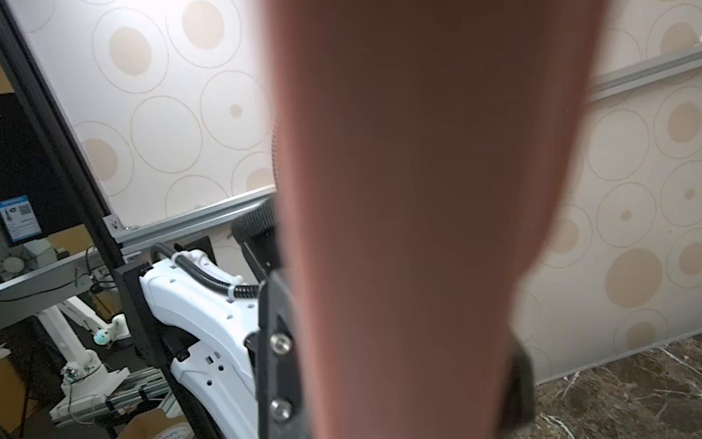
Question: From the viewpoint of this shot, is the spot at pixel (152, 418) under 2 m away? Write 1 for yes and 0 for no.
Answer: 1

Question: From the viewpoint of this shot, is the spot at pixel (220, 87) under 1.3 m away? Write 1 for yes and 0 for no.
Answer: 1

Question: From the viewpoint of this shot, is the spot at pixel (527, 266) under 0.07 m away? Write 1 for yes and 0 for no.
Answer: 1

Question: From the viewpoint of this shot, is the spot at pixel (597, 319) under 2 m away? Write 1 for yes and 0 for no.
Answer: 1

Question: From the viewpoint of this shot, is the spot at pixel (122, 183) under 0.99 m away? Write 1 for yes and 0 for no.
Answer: 1

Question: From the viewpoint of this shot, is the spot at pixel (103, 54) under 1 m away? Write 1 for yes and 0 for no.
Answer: 1

